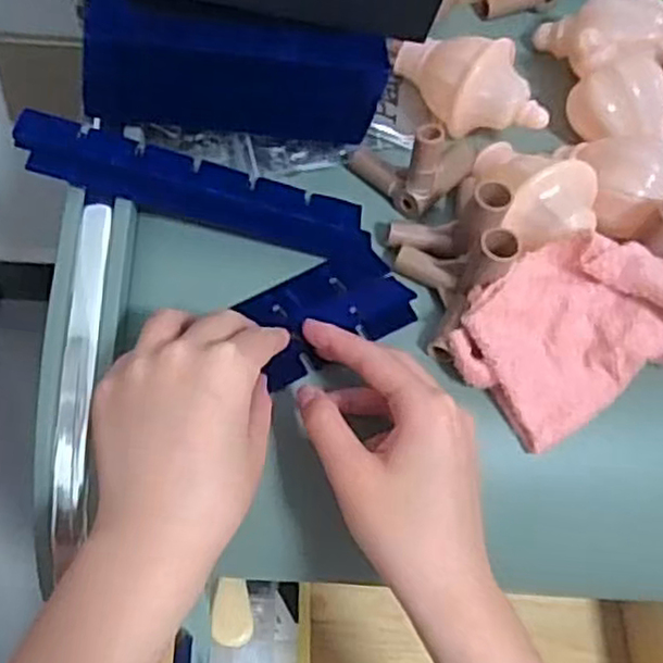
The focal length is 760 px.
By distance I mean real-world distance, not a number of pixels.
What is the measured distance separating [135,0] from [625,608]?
0.49 m

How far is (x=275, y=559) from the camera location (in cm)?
49.6

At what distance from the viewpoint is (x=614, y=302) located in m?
0.40

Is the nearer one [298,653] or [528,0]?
[298,653]

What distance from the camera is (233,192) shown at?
1.339 ft

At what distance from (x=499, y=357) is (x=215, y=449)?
16.1 cm

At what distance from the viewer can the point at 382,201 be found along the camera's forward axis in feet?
1.46

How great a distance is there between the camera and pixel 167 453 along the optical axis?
279 mm

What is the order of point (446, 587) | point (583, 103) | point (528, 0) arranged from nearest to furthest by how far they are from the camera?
point (446, 587), point (583, 103), point (528, 0)

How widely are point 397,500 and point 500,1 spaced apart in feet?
1.23

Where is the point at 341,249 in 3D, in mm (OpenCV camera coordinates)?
(2, -42, 419)

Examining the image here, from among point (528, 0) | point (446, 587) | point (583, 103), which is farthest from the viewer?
point (528, 0)

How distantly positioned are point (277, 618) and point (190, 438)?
25.0 cm

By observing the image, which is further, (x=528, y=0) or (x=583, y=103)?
(x=528, y=0)

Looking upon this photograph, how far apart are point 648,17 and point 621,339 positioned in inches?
8.08

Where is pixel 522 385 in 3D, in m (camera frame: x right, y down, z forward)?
(0.089, 0.028, 0.386)

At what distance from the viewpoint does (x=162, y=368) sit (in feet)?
0.96

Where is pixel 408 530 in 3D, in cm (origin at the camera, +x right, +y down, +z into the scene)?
(2.9, 8.1, 30.5)

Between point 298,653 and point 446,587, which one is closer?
point 446,587

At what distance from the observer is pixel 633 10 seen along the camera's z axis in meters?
0.49

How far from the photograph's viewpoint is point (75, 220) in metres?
0.38

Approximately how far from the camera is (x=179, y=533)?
274 millimetres

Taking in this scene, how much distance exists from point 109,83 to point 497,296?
0.22 metres
